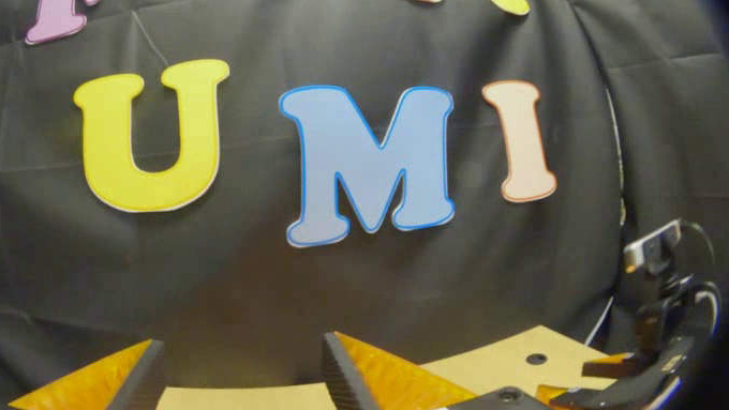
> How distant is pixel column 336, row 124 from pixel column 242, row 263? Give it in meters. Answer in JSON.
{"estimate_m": 0.359}
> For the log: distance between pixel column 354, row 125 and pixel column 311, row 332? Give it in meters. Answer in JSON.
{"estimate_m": 0.484}
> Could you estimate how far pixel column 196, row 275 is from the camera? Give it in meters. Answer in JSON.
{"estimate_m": 0.592}
